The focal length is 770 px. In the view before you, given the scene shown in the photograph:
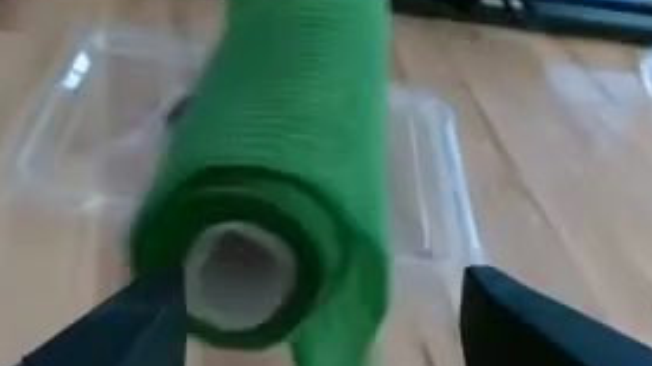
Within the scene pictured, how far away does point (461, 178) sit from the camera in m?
0.481

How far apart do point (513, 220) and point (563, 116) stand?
14.9cm

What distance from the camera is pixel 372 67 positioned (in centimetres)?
15.0

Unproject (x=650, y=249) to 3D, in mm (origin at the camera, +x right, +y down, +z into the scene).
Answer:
(191, 39, 475)

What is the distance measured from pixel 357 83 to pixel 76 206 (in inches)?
10.72

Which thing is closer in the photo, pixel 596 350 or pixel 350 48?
pixel 596 350

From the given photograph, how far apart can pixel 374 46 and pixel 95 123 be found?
311mm

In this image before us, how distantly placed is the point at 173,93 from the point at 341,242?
1.227ft

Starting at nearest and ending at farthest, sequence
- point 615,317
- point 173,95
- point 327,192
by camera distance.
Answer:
point 327,192 → point 615,317 → point 173,95

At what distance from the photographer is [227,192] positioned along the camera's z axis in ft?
0.377

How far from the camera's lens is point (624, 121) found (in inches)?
23.38

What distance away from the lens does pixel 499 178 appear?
0.493 metres

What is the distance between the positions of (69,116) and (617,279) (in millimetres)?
323

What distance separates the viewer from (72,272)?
34.5 centimetres

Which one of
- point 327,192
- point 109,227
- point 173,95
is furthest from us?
point 173,95

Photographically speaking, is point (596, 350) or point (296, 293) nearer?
point (596, 350)

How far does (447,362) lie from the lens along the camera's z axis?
1.193 ft

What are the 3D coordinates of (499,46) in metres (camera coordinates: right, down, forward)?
(0.142, -0.114, 0.647)

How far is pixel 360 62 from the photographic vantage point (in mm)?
147

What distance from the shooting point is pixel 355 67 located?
0.144 meters

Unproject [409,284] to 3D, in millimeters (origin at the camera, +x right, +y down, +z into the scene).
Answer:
(42, 51, 398)

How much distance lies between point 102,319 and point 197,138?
0.046 m

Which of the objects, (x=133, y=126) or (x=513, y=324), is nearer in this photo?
(x=513, y=324)
